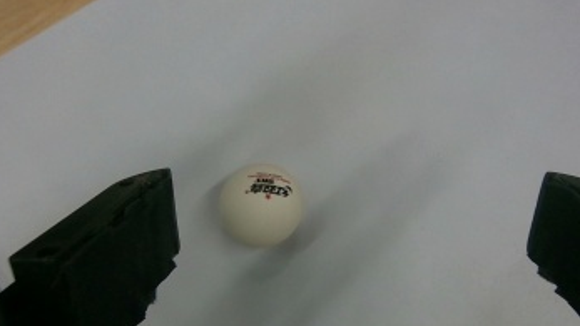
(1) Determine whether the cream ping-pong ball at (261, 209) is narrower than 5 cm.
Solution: Yep
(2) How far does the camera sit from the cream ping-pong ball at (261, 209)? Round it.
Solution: Its depth is about 16 cm.
